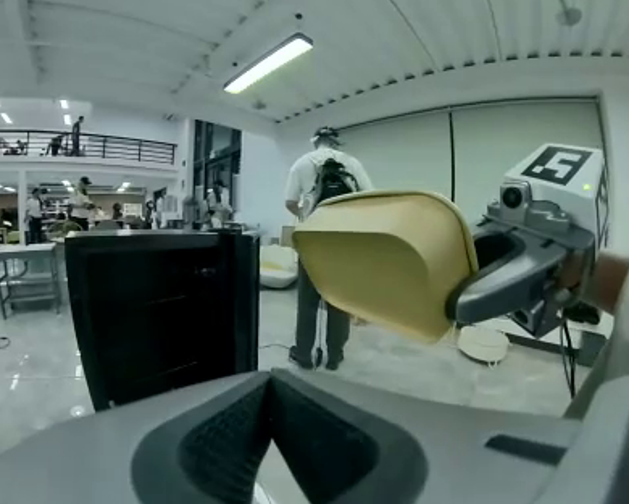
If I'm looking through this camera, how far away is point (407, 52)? 217.5 cm
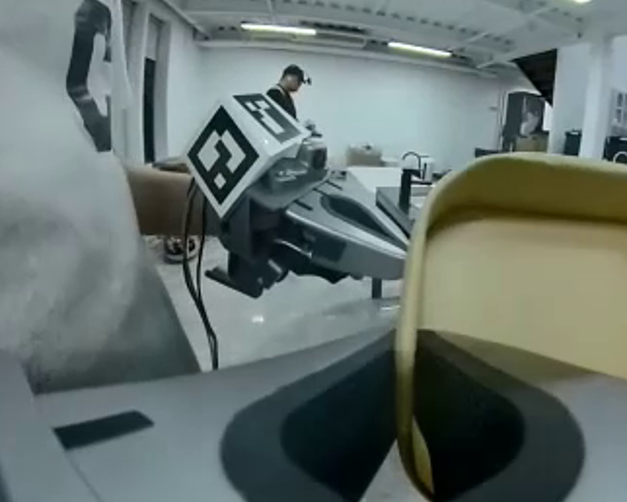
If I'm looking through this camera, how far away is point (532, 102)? 322.9 cm
